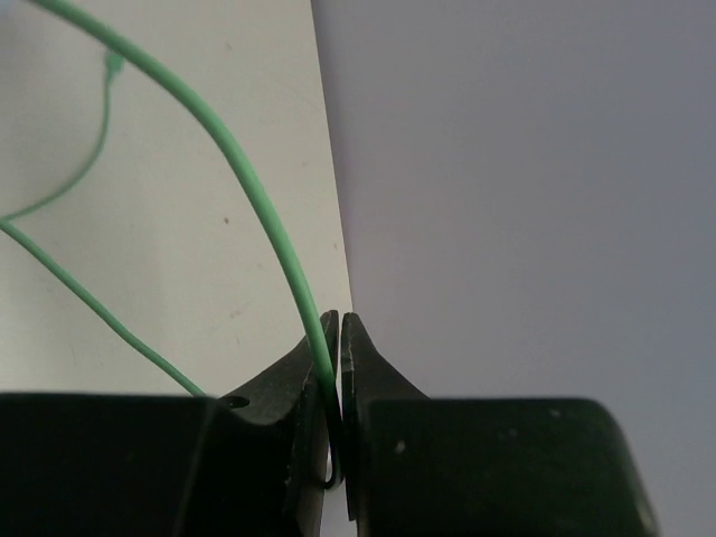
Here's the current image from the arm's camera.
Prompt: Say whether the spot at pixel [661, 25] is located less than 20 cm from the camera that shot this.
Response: no

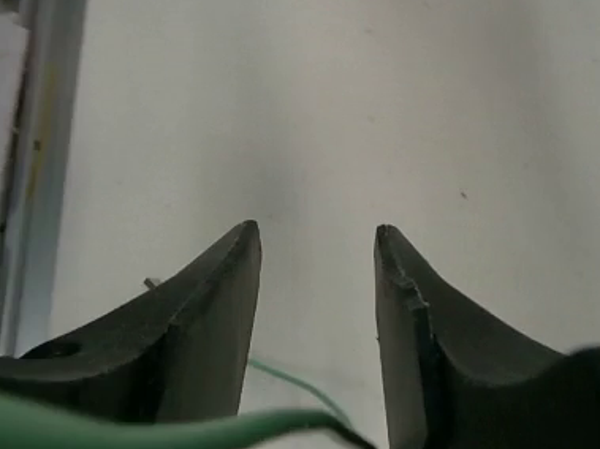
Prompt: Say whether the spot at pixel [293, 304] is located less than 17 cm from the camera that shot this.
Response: no

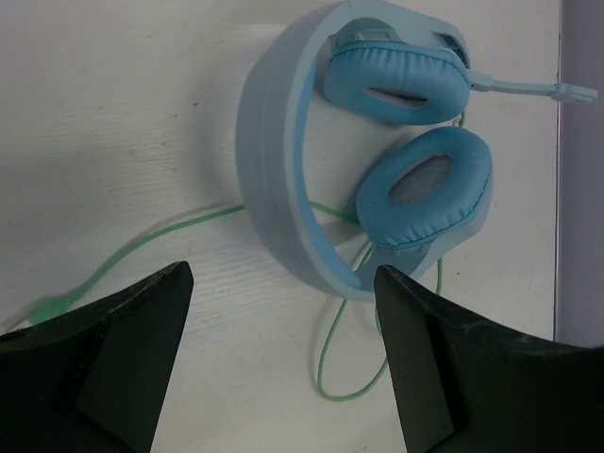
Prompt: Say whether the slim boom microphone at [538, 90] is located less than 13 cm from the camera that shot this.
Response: no

